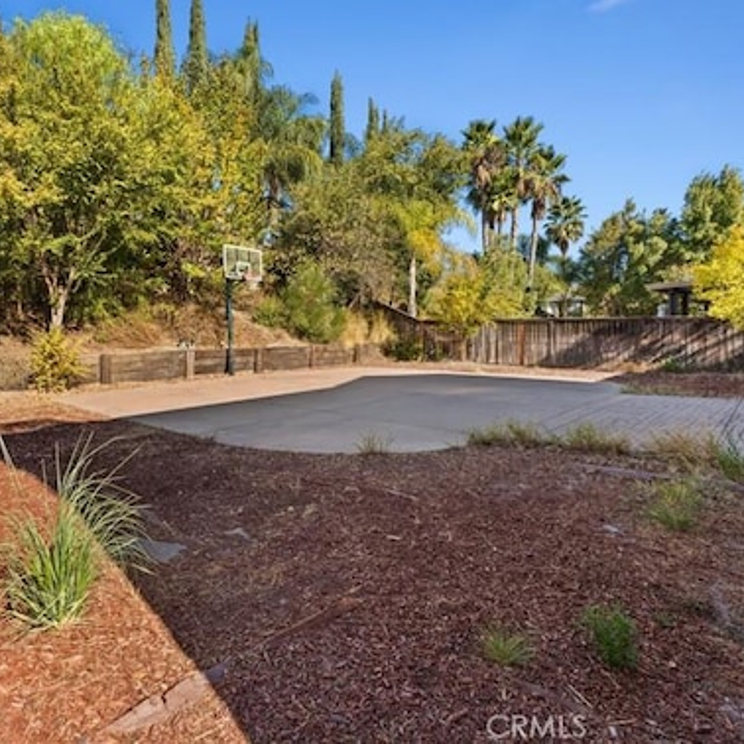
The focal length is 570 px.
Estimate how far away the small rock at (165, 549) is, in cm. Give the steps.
Edge pixels: (141, 543), (184, 550)
Physical span ≈ 25.7 cm
Span in pixels = sqrt((184 - 141)^2 + (550 - 543)^2) = 44 px
Distance = focal length * physical span / span in pixels = 570 * 25.7 / 44 = 332.9 cm
